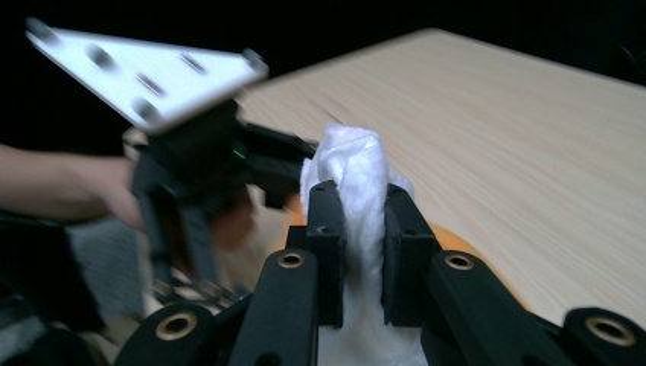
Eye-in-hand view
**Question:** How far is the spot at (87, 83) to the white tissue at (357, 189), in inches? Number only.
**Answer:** 4.9

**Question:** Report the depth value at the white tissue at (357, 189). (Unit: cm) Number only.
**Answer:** 9.0

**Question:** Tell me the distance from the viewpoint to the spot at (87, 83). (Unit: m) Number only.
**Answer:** 0.137

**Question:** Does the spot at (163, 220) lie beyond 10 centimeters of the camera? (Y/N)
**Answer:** Y

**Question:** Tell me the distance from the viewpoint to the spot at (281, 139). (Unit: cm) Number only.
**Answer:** 20.1

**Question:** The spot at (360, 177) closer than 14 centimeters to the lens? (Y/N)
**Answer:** Y

